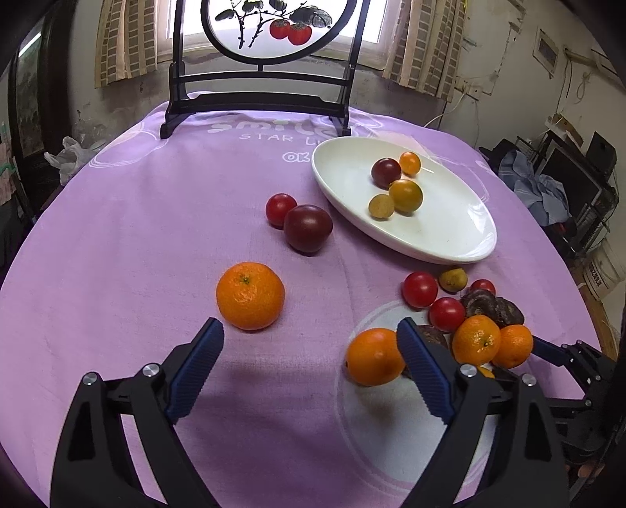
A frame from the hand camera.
Splitting the image with a vertical line between the dark purple tomato at pixel (307, 226) and the red tomato at pixel (420, 288), is the dark purple tomato at pixel (307, 226) in the left or right part?
left
Would choosing the red tomato at pixel (420, 288) be an error if the request was for whichever of the red tomato at pixel (420, 288) and the dark purple tomato at pixel (307, 226) is further right in the image?
no
